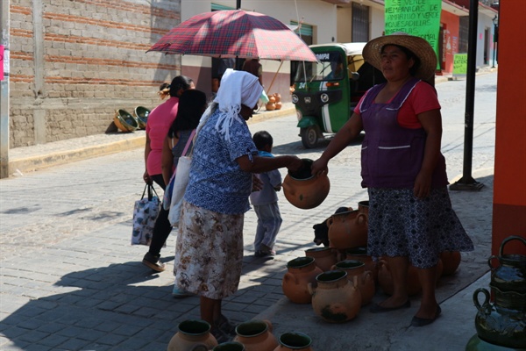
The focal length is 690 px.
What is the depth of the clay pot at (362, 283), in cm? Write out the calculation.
Edges: (338, 262), (370, 301)
Real span ≈ 34.2 cm
Span in pixels = √((370 - 338)² + (301 - 262)²) = 50 px
Distance from the camera = focal length × real span / span in pixels = 690 × 34.2 / 50 = 472.0 cm
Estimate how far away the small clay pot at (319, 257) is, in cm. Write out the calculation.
Edges: (305, 254), (337, 254)
Real span ≈ 23.7 cm
Span in pixels = 337 - 305 = 32 px
Distance from the camera = focal length × real span / span in pixels = 690 × 23.7 / 32 = 511.0 cm
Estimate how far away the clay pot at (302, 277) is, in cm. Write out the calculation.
Edges: (302, 256), (302, 303)
Real span ≈ 32.8 cm
Span in pixels = 303 - 256 = 47 px
Distance from the camera = focal length × real span / span in pixels = 690 × 32.8 / 47 = 481.5 cm
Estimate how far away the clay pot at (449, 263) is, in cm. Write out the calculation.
Edges: (449, 251), (449, 275)
Real span ≈ 18.1 cm
Span in pixels = 275 - 251 = 24 px
Distance from the camera = focal length × real span / span in pixels = 690 × 18.1 / 24 = 520.4 cm
